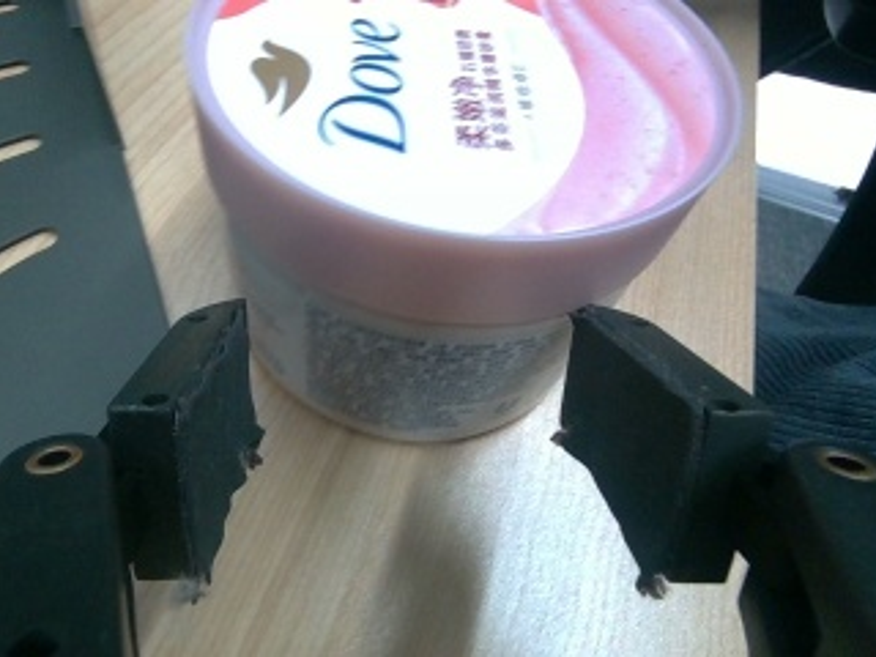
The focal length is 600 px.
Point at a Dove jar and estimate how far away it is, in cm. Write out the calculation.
Position in the image: (466, 151)
Endpoints: (228, 220), (680, 220)
Span in the image = 680 - 228 = 452 px
Actual span ~ 7.3 cm
Distance = focal length * actual span / span in the image = 600 * 7.3 / 452 = 9.7 cm
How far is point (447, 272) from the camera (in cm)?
8.6
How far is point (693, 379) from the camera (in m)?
0.074
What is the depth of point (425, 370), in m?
0.109
